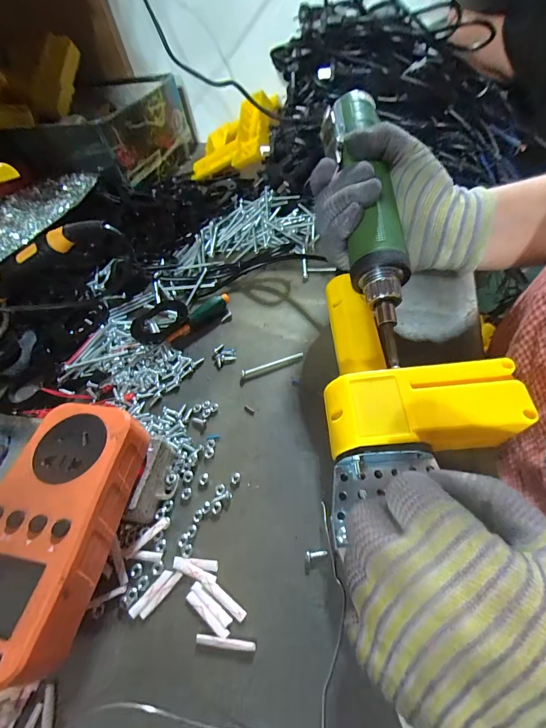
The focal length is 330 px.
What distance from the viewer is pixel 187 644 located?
18.1cm

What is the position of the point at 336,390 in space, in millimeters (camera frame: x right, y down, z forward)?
(41, 17, 214)

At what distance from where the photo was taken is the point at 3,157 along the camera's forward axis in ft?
1.573

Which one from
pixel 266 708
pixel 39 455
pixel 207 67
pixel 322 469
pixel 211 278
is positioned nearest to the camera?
pixel 266 708

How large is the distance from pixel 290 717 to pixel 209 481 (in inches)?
4.93

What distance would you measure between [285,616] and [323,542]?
4.3 centimetres

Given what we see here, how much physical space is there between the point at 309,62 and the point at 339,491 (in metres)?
0.548

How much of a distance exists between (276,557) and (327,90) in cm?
54.5

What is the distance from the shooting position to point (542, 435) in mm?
188

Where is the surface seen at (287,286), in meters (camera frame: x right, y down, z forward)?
(0.016, -0.084, 0.361)

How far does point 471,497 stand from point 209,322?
10.28 inches

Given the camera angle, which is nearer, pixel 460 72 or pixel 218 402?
pixel 218 402

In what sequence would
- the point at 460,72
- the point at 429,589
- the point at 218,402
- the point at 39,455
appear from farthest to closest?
the point at 460,72 > the point at 218,402 > the point at 39,455 > the point at 429,589

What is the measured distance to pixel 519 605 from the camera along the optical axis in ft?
0.363

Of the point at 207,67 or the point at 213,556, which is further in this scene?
the point at 207,67

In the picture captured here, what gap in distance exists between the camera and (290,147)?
0.443 metres

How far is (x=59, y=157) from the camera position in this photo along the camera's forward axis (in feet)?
1.557

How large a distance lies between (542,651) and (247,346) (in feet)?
0.854

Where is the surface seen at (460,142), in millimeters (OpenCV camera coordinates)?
(229, -271, 408)

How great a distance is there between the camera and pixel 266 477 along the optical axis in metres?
0.234

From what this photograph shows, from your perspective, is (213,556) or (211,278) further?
(211,278)

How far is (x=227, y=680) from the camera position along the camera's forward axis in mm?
168

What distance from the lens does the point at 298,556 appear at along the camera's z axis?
7.83 inches
